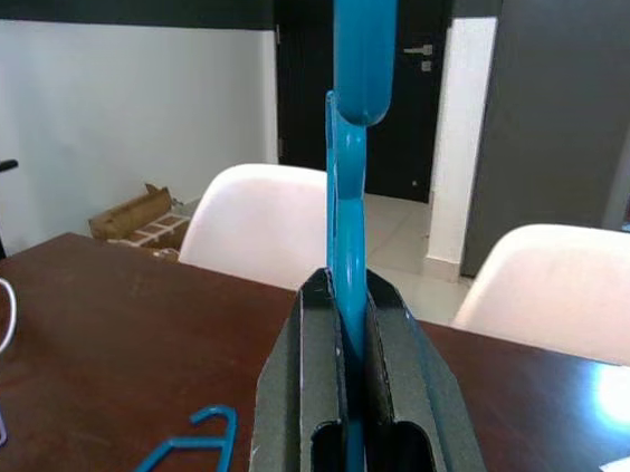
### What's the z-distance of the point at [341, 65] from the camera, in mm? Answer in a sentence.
The depth of the point at [341, 65] is 80 mm.

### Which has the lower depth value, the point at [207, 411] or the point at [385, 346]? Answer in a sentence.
Between the point at [207, 411] and the point at [385, 346], the one more in the foreground is the point at [385, 346].

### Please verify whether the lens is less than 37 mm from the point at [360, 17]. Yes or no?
No

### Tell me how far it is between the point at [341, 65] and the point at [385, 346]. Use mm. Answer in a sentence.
The distance of the point at [341, 65] from the point at [385, 346] is about 50 mm.

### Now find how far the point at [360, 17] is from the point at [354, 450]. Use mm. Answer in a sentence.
As the crow flies, the point at [354, 450] to the point at [360, 17] is 75 mm.

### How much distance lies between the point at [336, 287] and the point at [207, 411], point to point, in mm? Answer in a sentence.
A straight line from the point at [336, 287] to the point at [207, 411] would be 294 mm long.

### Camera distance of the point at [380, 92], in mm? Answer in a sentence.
The picture puts the point at [380, 92] at a depth of 81 mm.

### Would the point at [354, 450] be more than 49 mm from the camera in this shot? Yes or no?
Yes

